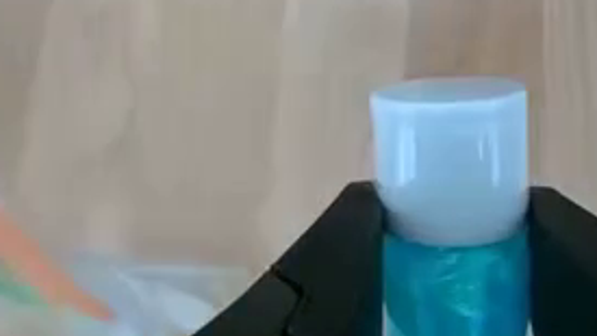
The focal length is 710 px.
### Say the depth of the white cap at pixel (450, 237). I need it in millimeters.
About 93 mm.

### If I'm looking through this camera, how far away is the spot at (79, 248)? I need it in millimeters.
Its depth is about 262 mm.

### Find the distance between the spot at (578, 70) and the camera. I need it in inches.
9.0 in, roughly.

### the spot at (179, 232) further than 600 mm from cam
No.

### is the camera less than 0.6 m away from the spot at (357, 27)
Yes.

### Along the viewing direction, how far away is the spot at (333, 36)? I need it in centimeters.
Approximately 25.2 cm.

